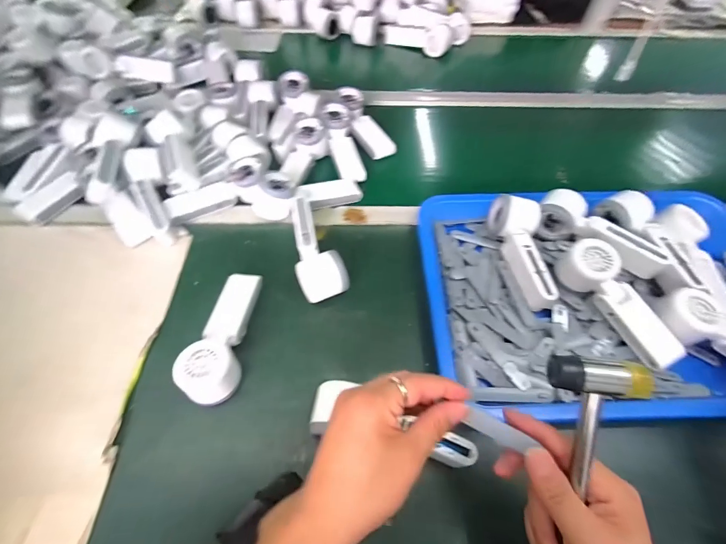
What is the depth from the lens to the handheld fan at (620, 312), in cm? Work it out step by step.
Edges: (569, 248), (682, 358)
Real size across the line of sight ≈ 19.2 cm
Size in pixels = √((682 − 569)² + (358 − 248)²) = 158 px
Focal length ≈ 340 px
Depth = focal length × real size ÷ size in pixels = 340 × 19.2 ÷ 158 = 41.3 cm
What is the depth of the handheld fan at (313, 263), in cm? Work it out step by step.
Edges: (296, 196), (335, 296)
Real size across the line of sight ≈ 15.0 cm
Size in pixels = √((335 − 296)² + (296 − 196)²) = 107 px
Depth = focal length × real size ÷ size in pixels = 340 × 15.0 ÷ 107 = 47.7 cm
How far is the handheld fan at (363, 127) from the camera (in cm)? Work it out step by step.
Edges: (340, 88), (386, 158)
Real size across the line of sight ≈ 16.2 cm
Size in pixels = √((386 − 340)² + (158 − 88)²) = 84 px
Depth = focal length × real size ÷ size in pixels = 340 × 16.2 ÷ 84 = 65.6 cm
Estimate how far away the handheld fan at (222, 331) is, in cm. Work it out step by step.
Edges: (261, 276), (185, 395)
Real size across the line of sight ≈ 17.4 cm
Size in pixels = √((261 − 185)² + (395 − 276)²) = 141 px
Depth = focal length × real size ÷ size in pixels = 340 × 17.4 ÷ 141 = 42.0 cm
